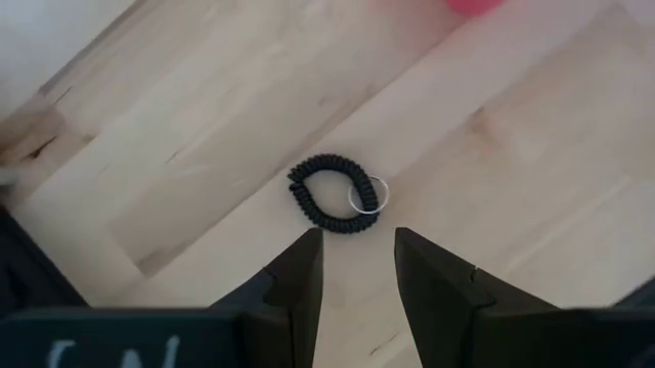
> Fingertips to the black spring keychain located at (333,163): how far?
10.0 centimetres
